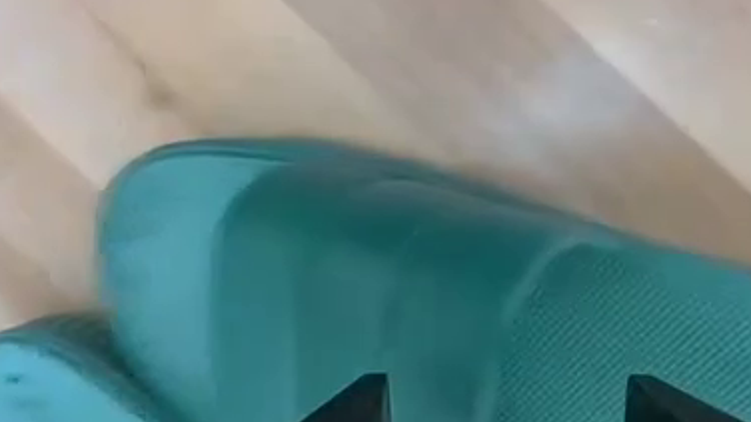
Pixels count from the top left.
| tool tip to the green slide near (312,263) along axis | 44 millimetres |
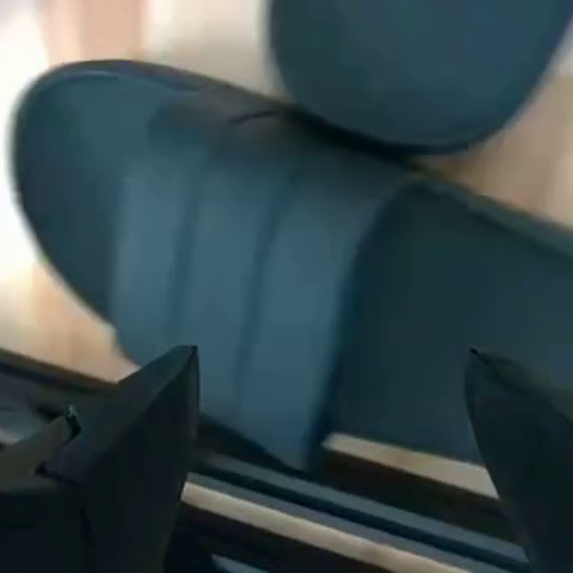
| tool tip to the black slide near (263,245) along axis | 43 millimetres |
